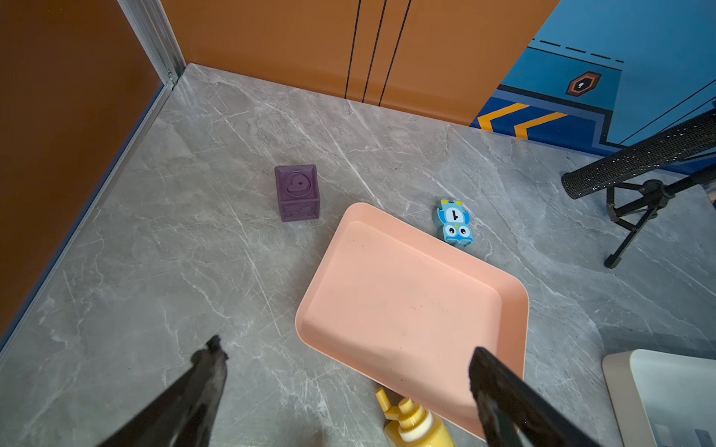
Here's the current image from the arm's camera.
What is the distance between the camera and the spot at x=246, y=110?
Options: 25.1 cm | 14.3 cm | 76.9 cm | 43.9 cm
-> 43.9 cm
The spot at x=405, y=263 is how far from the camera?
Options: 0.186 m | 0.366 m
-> 0.366 m
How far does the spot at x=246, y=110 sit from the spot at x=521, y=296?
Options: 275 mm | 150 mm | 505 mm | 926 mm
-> 505 mm
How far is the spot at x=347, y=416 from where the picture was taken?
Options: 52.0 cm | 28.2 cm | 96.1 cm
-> 28.2 cm
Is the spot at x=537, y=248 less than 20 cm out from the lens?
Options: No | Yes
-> No
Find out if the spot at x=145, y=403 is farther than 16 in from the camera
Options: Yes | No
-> No
